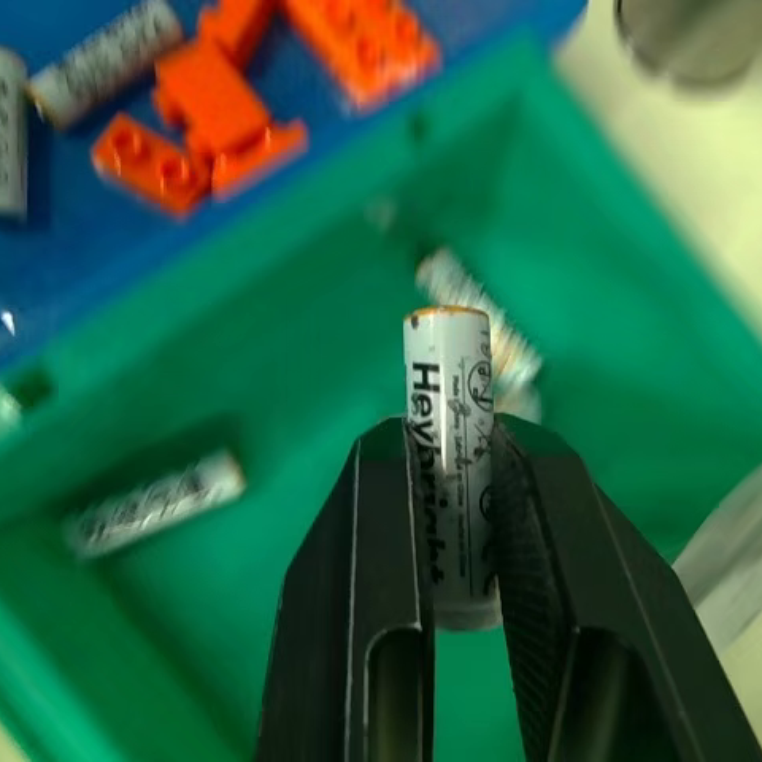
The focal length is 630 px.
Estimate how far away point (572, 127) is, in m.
0.134
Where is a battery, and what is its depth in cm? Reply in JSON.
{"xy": [453, 461], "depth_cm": 8.8}
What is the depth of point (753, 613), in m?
0.127
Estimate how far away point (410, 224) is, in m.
0.161
